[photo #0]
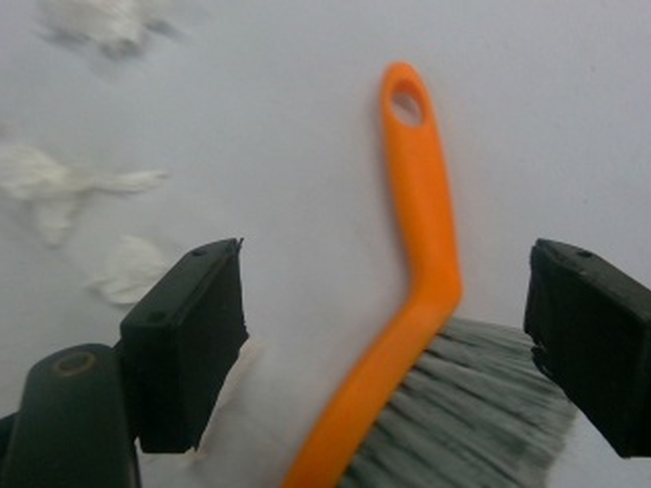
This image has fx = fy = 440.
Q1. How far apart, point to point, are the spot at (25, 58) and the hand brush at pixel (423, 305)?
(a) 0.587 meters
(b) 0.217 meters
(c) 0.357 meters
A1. (b) 0.217 meters

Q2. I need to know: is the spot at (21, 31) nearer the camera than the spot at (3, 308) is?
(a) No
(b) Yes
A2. (a) No

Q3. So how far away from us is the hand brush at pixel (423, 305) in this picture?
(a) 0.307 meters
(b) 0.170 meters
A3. (b) 0.170 meters

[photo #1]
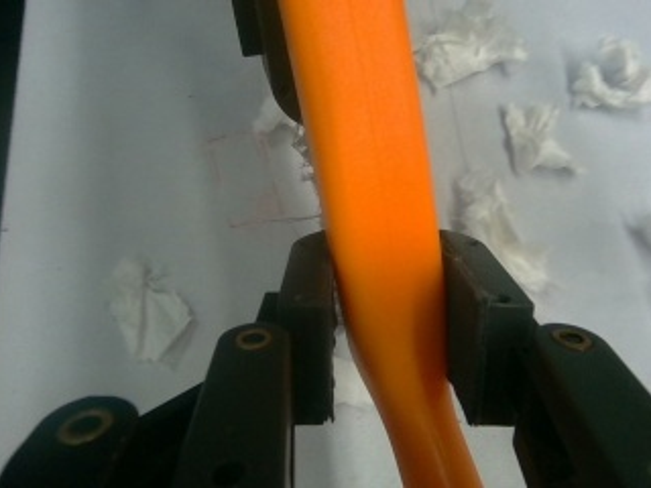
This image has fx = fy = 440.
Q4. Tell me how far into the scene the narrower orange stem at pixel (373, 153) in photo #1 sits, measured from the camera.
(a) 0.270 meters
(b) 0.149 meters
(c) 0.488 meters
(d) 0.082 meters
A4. (d) 0.082 meters

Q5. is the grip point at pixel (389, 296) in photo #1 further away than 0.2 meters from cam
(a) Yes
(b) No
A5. (b) No

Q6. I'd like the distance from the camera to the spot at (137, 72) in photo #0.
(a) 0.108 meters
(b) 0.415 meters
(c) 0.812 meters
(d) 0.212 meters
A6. (d) 0.212 meters

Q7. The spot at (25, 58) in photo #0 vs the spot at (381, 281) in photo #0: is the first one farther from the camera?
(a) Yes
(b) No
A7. (a) Yes

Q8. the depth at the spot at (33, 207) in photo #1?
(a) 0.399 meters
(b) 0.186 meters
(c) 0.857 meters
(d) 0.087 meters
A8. (b) 0.186 meters

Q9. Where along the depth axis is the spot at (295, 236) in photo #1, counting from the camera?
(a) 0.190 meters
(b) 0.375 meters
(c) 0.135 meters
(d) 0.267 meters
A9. (a) 0.190 meters

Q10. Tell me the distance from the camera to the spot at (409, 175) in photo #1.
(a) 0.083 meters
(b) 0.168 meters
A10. (a) 0.083 meters

